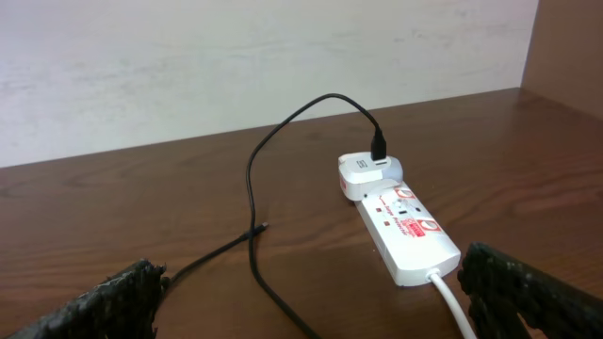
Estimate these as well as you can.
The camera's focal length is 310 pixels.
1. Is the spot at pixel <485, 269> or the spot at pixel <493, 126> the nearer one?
The spot at pixel <485, 269>.
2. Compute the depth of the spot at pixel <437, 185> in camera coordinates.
0.388 m.
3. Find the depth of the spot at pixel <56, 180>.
0.509 m.
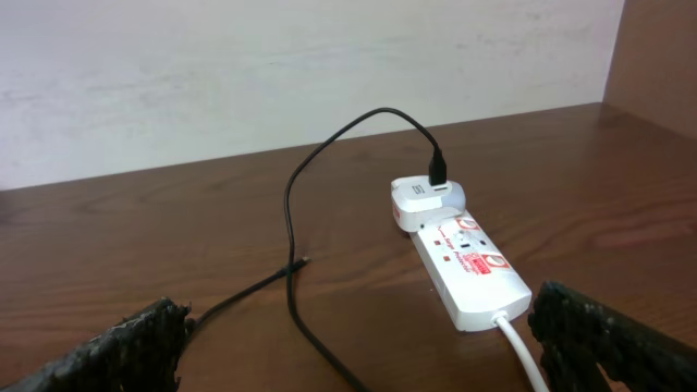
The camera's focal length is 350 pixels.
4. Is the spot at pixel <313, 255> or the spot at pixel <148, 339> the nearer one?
The spot at pixel <148, 339>.
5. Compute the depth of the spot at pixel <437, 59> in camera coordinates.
0.558 m.
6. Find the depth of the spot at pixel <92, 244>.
0.423 m.
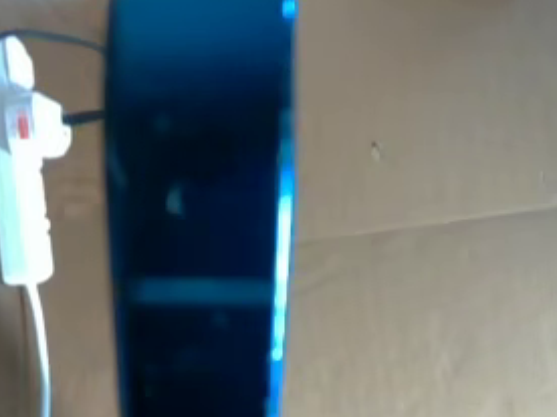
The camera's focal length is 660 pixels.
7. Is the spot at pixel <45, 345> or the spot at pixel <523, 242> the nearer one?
The spot at pixel <45, 345>.
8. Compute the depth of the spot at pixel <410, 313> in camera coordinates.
0.914 m.
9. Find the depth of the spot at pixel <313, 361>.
0.920 m.
